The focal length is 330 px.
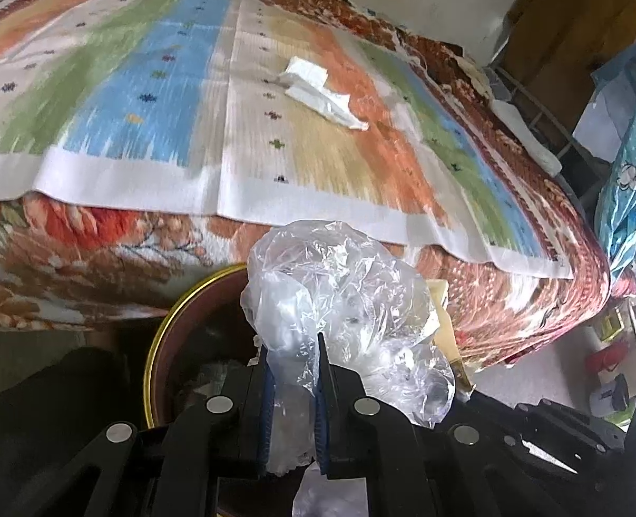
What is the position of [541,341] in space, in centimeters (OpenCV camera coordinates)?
(67.6, 23.9, 78.0)

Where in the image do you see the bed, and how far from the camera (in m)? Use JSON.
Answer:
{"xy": [23, 245], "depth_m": 0.207}

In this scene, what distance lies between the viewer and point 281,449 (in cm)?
9.9

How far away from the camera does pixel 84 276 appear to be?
0.859 ft

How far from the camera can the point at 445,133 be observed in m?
0.628

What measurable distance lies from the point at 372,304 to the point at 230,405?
0.235 feet

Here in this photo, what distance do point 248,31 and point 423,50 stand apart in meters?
0.894

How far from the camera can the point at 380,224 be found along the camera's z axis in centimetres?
32.3

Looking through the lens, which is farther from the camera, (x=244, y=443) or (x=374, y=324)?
(x=374, y=324)

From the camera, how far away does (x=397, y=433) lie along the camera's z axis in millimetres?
67

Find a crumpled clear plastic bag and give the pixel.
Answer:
(340, 302)

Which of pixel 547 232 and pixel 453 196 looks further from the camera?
pixel 547 232

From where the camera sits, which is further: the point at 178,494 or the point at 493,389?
the point at 493,389

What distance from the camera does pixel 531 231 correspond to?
1.760 feet

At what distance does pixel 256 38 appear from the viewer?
489mm

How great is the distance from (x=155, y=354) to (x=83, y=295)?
18.0 centimetres

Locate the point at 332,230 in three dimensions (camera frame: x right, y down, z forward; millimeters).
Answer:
(6, -11, 130)

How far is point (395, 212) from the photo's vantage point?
0.340 metres

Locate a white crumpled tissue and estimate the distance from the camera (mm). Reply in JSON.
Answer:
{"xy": [318, 90], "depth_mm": 397}

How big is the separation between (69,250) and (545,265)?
701 millimetres
